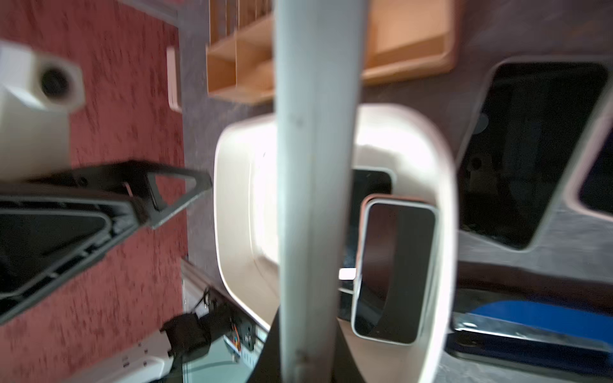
Question: how far away is pixel (x=477, y=290) from the camera in this shot
Answer: I'd say 198 millimetres.

Question: What is the distance between the camera and pixel (x=183, y=138)?
Answer: 656 millimetres or so.

Question: How far from the camera would you say pixel (x=229, y=43) is?
Answer: Pixel (x=229, y=43) sits about 304 millimetres away.

